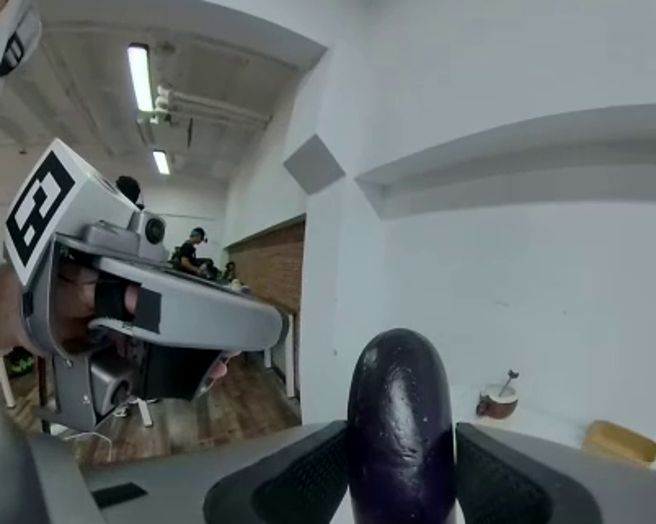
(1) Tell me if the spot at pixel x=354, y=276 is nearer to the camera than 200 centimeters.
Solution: Yep.
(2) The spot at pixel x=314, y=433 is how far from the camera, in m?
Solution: About 0.090 meters.
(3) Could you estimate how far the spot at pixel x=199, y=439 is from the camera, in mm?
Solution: About 1482 millimeters.
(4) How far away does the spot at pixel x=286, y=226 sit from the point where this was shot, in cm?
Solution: About 239.7 centimeters.
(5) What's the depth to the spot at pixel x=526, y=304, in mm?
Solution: About 519 millimeters.
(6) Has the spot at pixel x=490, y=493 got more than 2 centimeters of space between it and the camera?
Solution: Yep.
